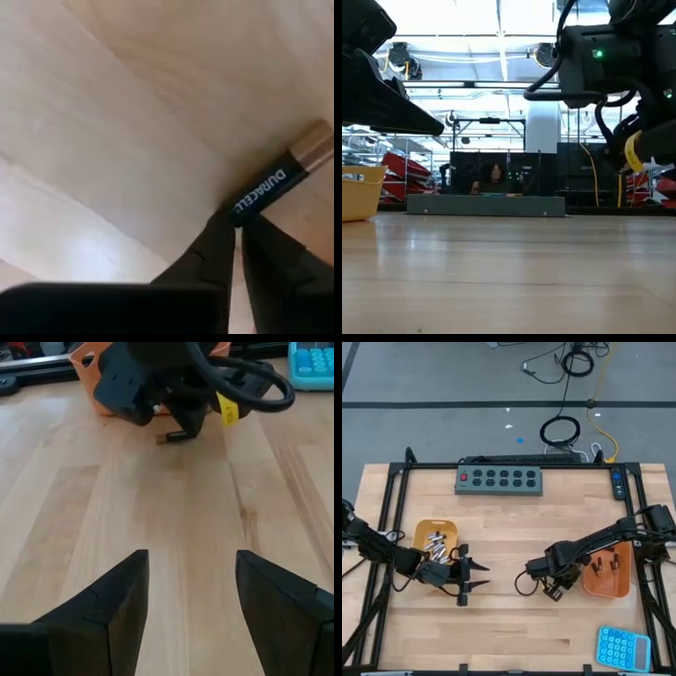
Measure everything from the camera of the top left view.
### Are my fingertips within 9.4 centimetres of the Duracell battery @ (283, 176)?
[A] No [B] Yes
[B] Yes

